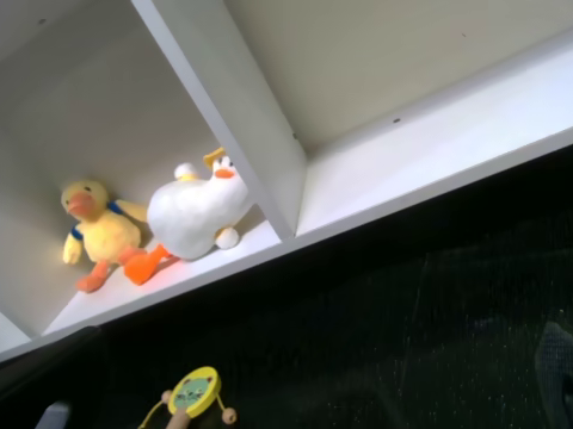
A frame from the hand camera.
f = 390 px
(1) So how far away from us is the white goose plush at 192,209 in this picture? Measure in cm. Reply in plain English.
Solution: The camera depth at the white goose plush at 192,209 is 35.4 centimetres.
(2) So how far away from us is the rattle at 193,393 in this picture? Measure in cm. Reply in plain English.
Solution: The camera depth at the rattle at 193,393 is 35.3 centimetres.
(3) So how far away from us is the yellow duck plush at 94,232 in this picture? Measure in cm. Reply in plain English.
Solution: The camera depth at the yellow duck plush at 94,232 is 47.5 centimetres.
